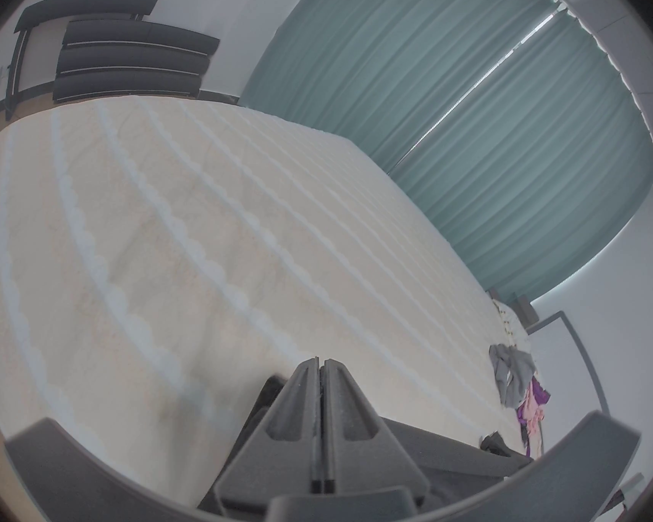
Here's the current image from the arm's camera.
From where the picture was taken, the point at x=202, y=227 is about 17.4cm away.
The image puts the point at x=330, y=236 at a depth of 30.2cm.
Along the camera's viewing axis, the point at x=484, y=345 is 51.7cm out.
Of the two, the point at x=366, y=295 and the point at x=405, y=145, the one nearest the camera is the point at x=366, y=295.
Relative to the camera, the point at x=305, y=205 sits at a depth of 31.4cm.
